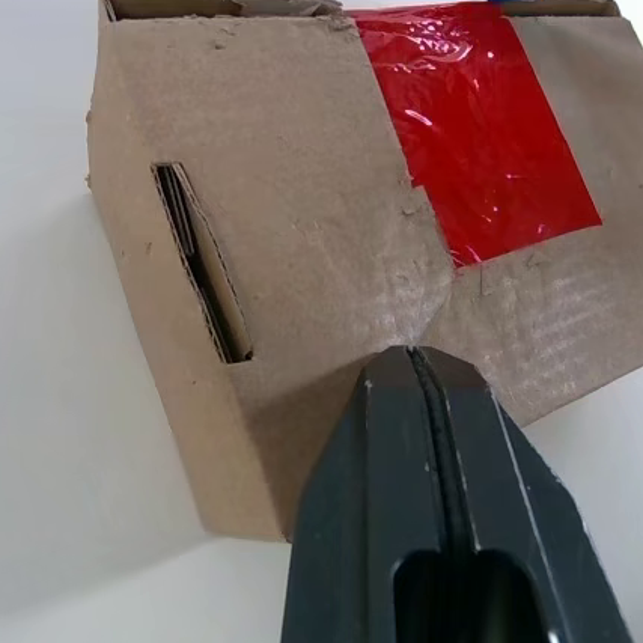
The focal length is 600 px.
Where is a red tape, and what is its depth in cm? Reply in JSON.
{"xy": [478, 118], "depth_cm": 12.5}
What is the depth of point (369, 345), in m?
0.100
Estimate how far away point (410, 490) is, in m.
0.061
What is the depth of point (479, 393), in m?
0.074
